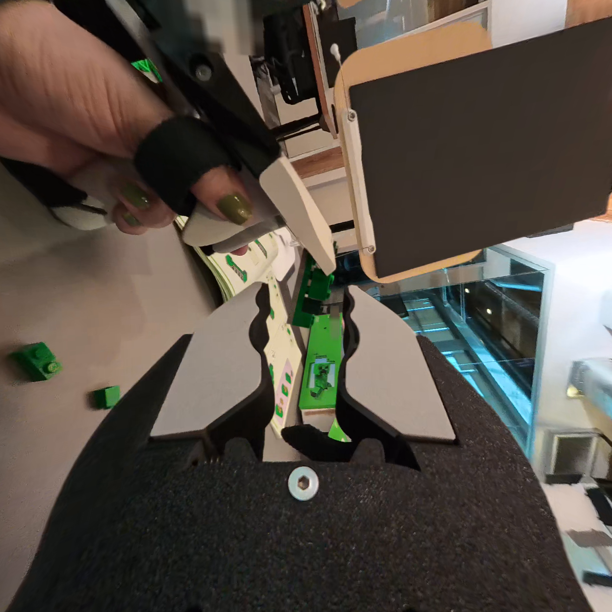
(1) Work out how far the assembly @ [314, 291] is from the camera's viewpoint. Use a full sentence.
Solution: The distance from the camera to the assembly @ [314, 291] is 0.135 metres.
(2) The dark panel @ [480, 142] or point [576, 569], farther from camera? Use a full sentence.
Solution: Seen from the camera, of the dark panel @ [480, 142] and point [576, 569] the further one is point [576, 569].
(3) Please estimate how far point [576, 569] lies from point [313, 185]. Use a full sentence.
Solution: Point [576, 569] and point [313, 185] are 5.572 metres apart.
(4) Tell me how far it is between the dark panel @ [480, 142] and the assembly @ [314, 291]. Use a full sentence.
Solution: Going straight from the dark panel @ [480, 142] to the assembly @ [314, 291] covers 0.454 metres.
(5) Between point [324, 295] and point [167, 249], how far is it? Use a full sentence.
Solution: Point [167, 249] and point [324, 295] are 0.152 metres apart.
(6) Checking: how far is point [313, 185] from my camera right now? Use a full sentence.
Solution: The camera depth at point [313, 185] is 3.554 metres.
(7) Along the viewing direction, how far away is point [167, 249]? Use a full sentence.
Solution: Relative to the camera, point [167, 249] sits at a depth of 0.213 metres.
